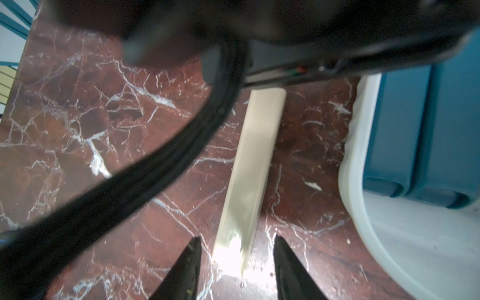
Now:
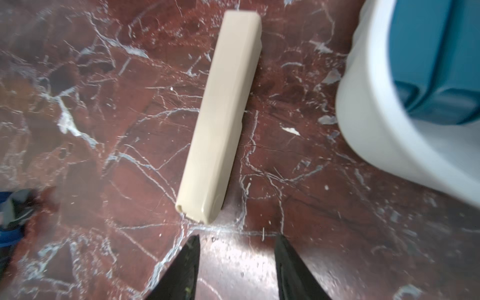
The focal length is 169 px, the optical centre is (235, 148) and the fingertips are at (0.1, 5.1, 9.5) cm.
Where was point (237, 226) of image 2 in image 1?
[264, 273]
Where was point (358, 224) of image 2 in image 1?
[379, 278]
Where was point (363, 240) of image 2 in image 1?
[384, 293]
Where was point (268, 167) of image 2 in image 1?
[292, 218]
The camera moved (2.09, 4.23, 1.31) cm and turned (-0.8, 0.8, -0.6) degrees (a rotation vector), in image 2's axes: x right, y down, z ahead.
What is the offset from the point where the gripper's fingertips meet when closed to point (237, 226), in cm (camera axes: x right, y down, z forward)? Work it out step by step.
Same point in image 1: (264, 273)
Lens distortion: small
Corrected for the turn = (264, 273) rotated by (0.8, -0.8, 0.6) degrees = (260, 269)
Disparity in y = 269 - 226 = 43 px
Pixels from centre = 269 - 148 = 121 px
Depth = (focal length * move down - pixels from centre * move ahead) / disparity = (169 * 4.23 - 121 * 1.31) / 43 = (714.87 - 158.51) / 43 = 556.36 / 43 = 12.9 cm
Right of the camera ~ 0.1 cm
Down from the camera ~ 5.6 cm
Offset = (right, down, depth) - fingertips = (0.1, 5.6, 12.9) - (0.1, 5.1, 9.5) = (0.0, 0.5, 3.4) cm
Would the fingertips close on that exact spot? no
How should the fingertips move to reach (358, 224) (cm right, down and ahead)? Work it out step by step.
Same point in image 1: (379, 278)
Lens distortion: small
Corrected for the turn = (379, 278) rotated by (0.8, -0.8, 0.6) degrees = (372, 274)
Disparity in y = 274 - 224 = 50 px
Pixels from centre = 274 - 148 = 126 px
Depth = (focal length * move down - pixels from centre * move ahead) / disparity = (169 * 4.23 - 126 * 1.31) / 50 = (714.87 - 165.06) / 50 = 549.81 / 50 = 11.0 cm
Right of the camera ~ 8.0 cm
Down from the camera ~ 4.7 cm
Offset = (right, down, depth) - fingertips = (8.0, 4.7, 11.0) - (0.1, 5.1, 9.5) = (7.9, -0.4, 1.5) cm
Would the fingertips close on that exact spot? no
